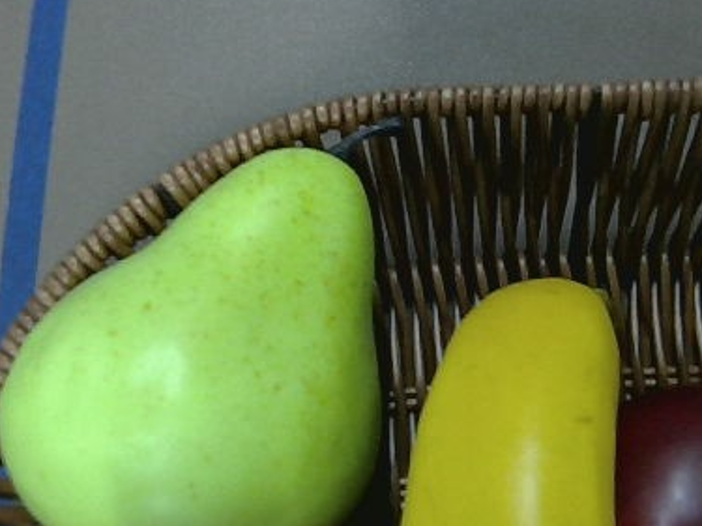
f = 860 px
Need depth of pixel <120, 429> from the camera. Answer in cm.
15.5 centimetres
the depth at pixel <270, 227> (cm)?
17.4 centimetres
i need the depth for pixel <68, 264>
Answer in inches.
7.9 inches
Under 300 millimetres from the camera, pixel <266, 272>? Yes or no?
yes
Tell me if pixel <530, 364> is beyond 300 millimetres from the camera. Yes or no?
no
